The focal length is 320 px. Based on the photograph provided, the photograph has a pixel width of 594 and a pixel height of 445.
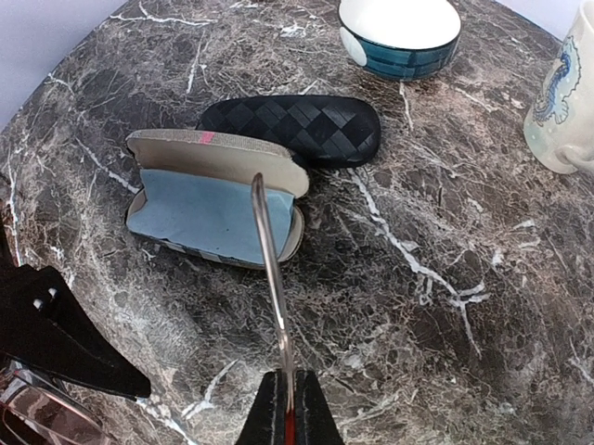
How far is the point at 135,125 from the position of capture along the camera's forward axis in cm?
32.9

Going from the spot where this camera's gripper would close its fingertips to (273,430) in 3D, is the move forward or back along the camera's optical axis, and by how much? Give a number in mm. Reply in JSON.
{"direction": "back", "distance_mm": 31}

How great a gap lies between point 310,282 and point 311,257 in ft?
0.06

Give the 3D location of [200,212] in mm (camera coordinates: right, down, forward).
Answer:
(-73, -9, 258)

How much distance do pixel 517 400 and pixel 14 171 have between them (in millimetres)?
680

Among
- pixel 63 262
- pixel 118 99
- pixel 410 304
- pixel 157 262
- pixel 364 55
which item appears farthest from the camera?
pixel 118 99

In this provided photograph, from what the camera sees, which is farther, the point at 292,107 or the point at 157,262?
the point at 157,262

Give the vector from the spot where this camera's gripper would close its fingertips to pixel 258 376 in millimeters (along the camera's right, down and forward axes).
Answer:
(-23, 65, 128)

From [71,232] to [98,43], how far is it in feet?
1.18

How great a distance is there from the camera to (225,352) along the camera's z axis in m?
0.23

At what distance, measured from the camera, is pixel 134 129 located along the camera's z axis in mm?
327

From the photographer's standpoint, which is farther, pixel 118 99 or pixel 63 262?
pixel 118 99

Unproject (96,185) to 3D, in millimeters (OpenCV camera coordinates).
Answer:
(-217, -42, 314)

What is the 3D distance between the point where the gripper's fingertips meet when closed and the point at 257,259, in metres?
0.13

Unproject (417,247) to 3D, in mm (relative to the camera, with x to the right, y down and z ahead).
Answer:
(98, 19, 229)

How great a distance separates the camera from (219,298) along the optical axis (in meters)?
0.25

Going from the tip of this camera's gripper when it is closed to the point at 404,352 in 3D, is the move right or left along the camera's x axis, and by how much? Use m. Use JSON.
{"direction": "right", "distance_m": 0.084}

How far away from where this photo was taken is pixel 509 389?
0.18m

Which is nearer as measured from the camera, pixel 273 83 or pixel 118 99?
pixel 273 83

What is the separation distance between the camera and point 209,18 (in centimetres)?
37.2

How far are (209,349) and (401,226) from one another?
0.590 ft

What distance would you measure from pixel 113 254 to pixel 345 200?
225 mm

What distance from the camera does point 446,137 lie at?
252mm

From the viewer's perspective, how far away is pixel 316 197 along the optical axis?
0.26 m

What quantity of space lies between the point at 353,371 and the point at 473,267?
4.75 inches

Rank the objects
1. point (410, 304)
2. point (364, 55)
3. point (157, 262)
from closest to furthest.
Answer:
point (410, 304), point (364, 55), point (157, 262)

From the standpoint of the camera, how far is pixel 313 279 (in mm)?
238
